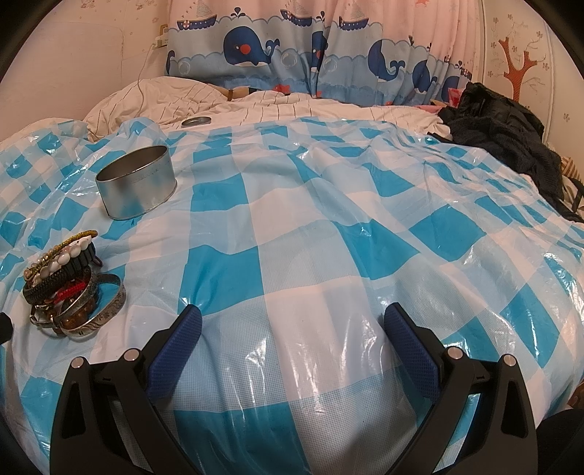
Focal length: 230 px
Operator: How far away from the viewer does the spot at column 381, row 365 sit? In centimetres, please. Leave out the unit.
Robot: 8.5
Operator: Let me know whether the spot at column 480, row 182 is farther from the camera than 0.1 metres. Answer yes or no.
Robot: yes
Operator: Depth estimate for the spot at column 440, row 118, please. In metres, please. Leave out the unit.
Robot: 0.749
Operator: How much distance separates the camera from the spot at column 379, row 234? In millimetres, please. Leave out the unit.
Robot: 159
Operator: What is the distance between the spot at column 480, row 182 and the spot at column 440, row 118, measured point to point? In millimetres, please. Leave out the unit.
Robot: 727
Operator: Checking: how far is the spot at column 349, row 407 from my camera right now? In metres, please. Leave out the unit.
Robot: 0.072
